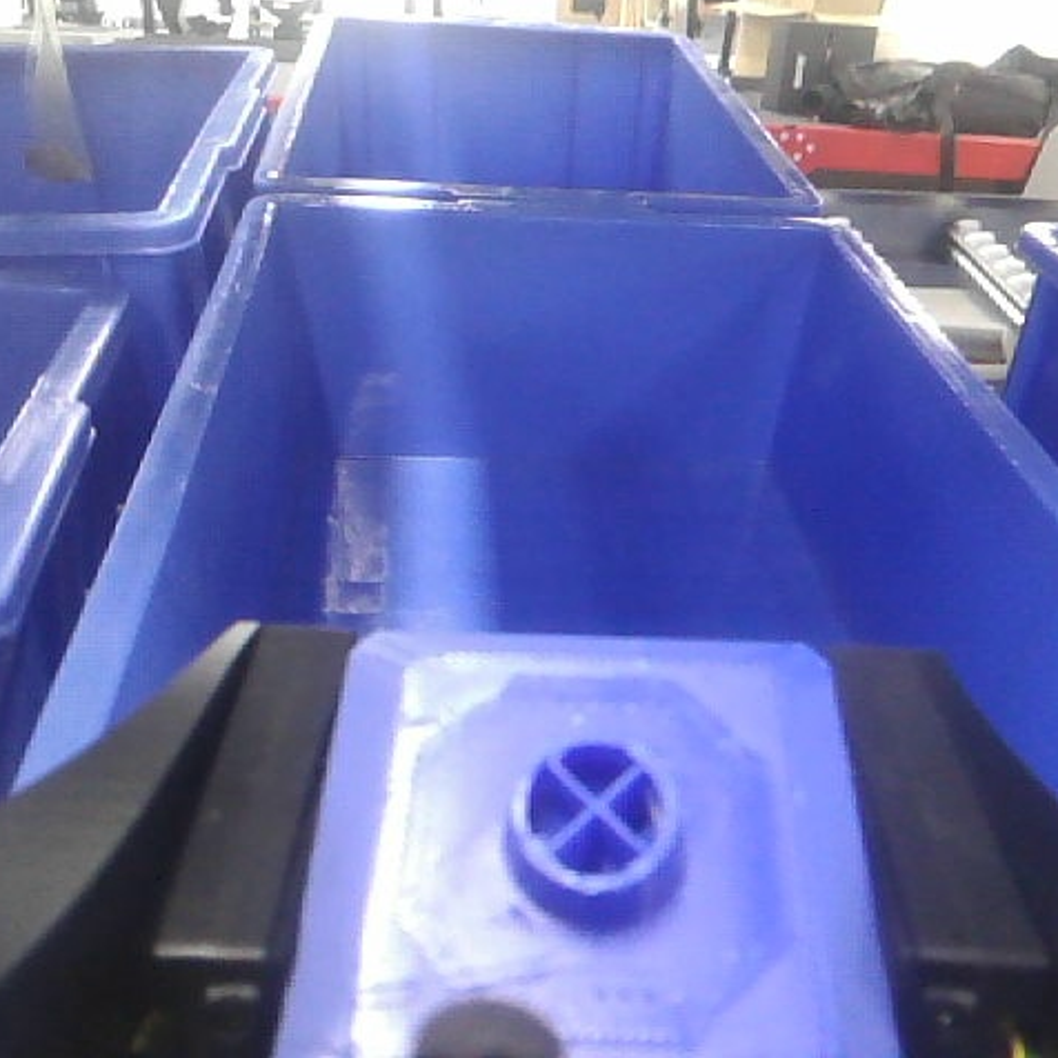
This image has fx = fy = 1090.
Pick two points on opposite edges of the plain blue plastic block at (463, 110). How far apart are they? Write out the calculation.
Actual size ~ 33.6 cm
Endpoints: (286, 103), (757, 122)
Size in pixels = sqrt((757 - 286)**2 + (122 - 103)**2) = 471 px
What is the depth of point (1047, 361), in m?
0.65
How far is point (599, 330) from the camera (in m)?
0.66
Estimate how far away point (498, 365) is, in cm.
66.6
